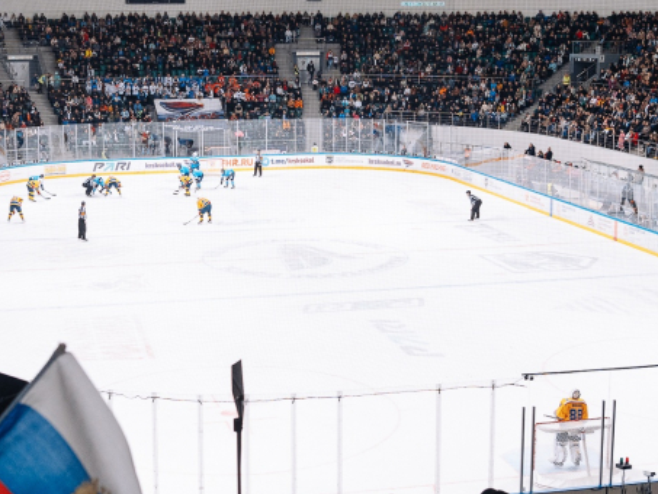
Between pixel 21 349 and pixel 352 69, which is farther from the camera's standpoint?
pixel 352 69

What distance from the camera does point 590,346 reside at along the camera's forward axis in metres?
19.7

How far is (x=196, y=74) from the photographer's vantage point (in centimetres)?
5059

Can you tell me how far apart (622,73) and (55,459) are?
46.5 m

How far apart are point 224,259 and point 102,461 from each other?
23644 millimetres

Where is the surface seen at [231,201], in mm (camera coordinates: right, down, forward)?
(-3006, -1412, 35391)

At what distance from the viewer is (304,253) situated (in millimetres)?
27480

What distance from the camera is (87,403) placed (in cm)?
323

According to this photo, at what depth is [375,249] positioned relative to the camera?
2804 cm

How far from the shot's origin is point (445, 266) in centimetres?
2613

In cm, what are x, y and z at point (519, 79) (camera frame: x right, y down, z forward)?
(830, -734, 5058)

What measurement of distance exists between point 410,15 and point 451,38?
2841mm

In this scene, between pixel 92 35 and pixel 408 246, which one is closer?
pixel 408 246

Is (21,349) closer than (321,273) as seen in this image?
Yes

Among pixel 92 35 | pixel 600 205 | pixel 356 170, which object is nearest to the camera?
pixel 600 205

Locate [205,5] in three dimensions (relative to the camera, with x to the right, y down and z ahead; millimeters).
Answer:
(-5835, -11407, 54101)

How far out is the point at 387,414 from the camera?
1488 centimetres

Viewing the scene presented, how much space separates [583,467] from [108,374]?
756 cm

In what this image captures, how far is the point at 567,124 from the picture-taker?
43.3m

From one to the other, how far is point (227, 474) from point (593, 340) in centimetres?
876

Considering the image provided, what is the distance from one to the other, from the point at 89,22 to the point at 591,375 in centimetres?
3927

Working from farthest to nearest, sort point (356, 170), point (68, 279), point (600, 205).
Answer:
1. point (356, 170)
2. point (600, 205)
3. point (68, 279)

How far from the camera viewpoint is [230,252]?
2763 centimetres
